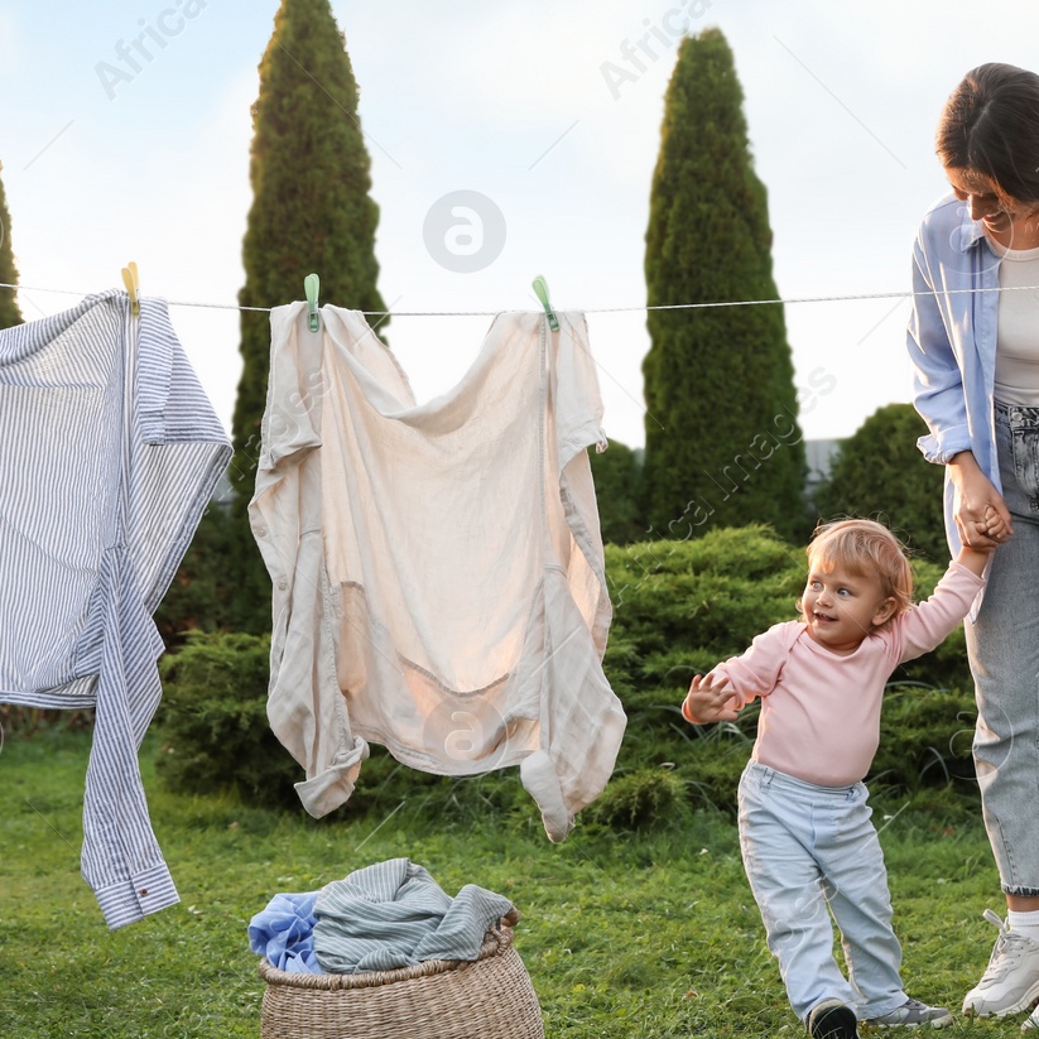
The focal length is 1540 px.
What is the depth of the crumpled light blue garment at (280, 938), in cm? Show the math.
Opposite edges: (285, 893), (285, 971)
Actual size ≈ 14.5 cm
Apparent size = 971 - 893 = 78 px
Distance from the camera = focal length · actual size / apparent size = 1540 · 14.5 / 78 = 286.3 cm
